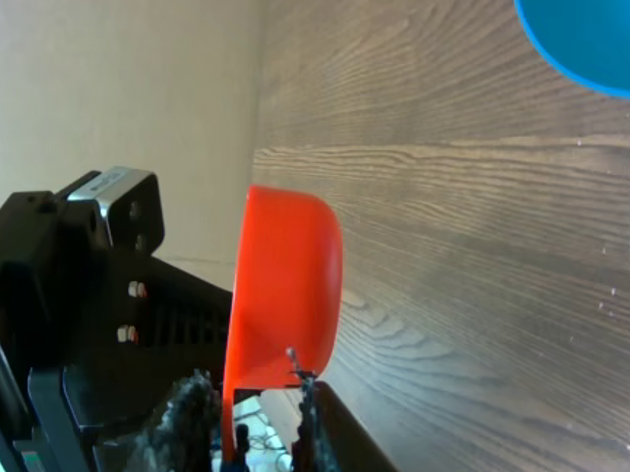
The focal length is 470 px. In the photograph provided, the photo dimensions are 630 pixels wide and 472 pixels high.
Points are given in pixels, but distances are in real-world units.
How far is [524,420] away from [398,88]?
303mm

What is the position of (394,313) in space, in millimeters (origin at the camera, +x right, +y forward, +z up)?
(73, 453, -73)

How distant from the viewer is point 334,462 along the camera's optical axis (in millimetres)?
64

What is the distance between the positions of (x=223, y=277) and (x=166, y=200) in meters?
0.179

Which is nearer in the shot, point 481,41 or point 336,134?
point 481,41

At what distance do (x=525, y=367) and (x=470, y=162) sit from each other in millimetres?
152

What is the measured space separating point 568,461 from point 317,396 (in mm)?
274

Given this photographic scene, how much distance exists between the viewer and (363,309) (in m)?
0.500

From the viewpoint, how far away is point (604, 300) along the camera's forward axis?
10.95 inches

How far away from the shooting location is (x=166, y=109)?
31.51 inches

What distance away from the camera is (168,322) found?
0.506ft

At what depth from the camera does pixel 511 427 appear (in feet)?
1.081

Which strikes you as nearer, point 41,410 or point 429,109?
point 41,410

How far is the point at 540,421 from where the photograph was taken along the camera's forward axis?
1.016 feet

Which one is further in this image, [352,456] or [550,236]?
[550,236]

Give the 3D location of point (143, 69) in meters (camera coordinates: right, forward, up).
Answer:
(-0.291, 0.773, 0.284)

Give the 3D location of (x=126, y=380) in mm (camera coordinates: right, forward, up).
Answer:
(-51, 122, -39)

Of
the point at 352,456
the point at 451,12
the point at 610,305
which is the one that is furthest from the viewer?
the point at 451,12

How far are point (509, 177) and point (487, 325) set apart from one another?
10.5 centimetres

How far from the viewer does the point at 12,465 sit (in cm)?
12.5

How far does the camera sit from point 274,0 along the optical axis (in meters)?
0.807

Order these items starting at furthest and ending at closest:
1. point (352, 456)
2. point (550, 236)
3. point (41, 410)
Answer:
point (550, 236) > point (41, 410) > point (352, 456)

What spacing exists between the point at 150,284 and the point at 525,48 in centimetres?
30.2
